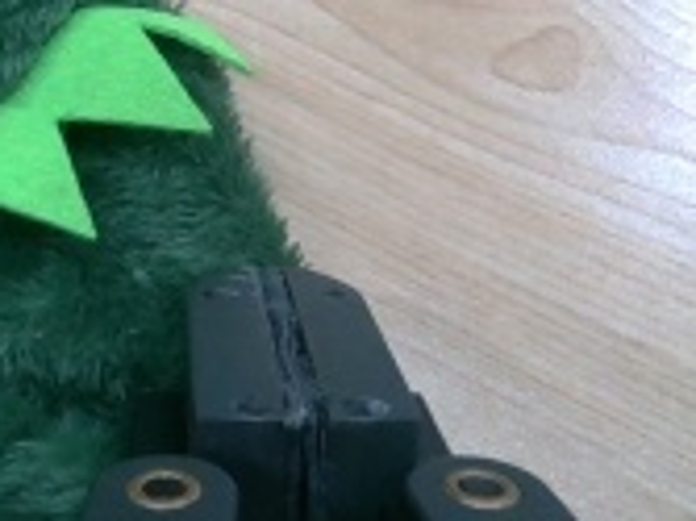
proximity winner the point at (x=306, y=52) vs the point at (x=431, y=381):
The point at (x=431, y=381).
the point at (x=502, y=289) vs the point at (x=156, y=323) nearer camera:
The point at (x=156, y=323).
measured depth of the point at (x=573, y=135):
14 cm.
farther of the point at (x=685, y=348) and the point at (x=652, y=43):
The point at (x=652, y=43).
distance from the point at (x=502, y=289) to the point at (x=652, y=43):
5 cm.
